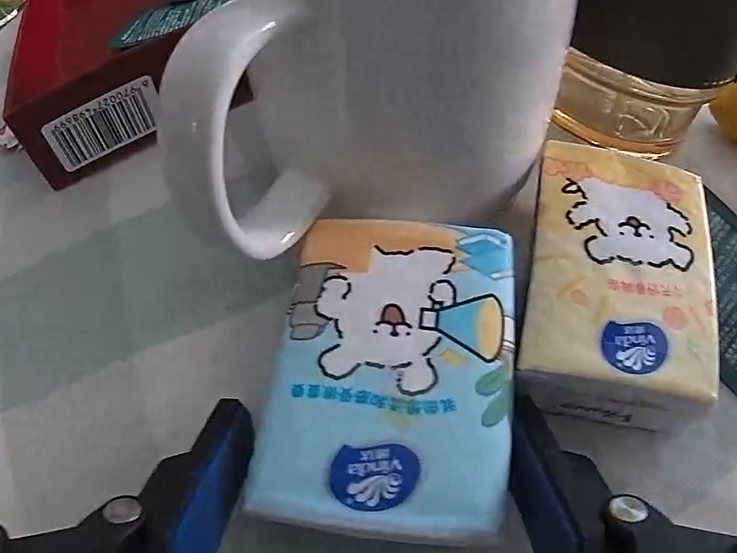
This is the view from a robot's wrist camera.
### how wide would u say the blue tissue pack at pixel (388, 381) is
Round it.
roughly 2 in

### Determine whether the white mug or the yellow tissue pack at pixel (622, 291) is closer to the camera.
the white mug

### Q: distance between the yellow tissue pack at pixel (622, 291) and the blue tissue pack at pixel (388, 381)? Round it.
roughly 2 in

